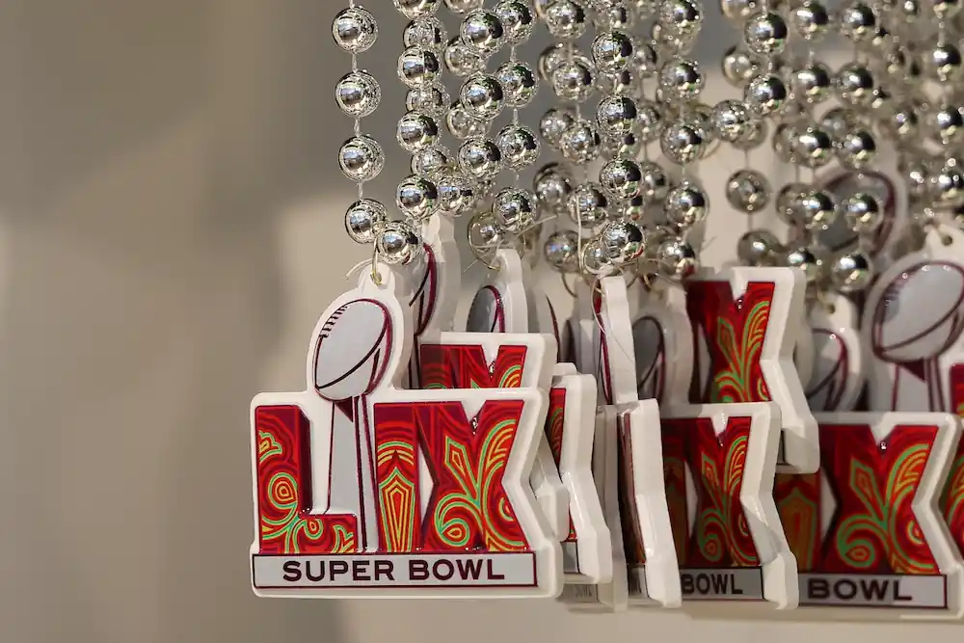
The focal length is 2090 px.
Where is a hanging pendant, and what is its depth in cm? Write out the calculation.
Pixel: (393, 472)
Endpoints: (260, 394), (555, 594)
Apparent span = sqrt((555 - 260)^2 + (594 - 394)^2) = 356 px
Real span: about 7.8 cm
Distance = focal length * real span / apparent span = 2090 * 7.8 / 356 = 45.8 cm
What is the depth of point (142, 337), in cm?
57.0
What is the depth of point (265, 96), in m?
0.587
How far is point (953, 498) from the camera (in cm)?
51.9
